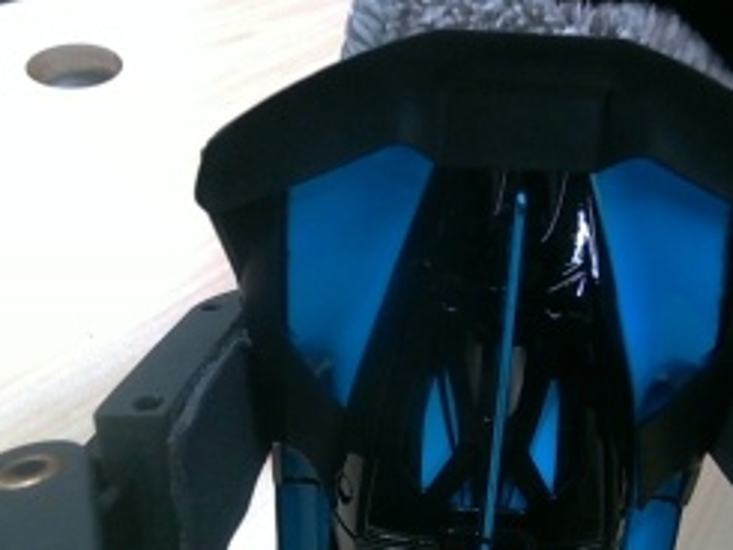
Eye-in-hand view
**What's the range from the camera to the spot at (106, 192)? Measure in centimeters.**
31.1

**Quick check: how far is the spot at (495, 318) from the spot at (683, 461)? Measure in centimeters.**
3.0

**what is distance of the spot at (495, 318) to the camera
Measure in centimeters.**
7.5

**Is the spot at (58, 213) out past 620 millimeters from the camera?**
No.

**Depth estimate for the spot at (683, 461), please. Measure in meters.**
0.077

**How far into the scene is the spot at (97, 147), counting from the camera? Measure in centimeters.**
33.3

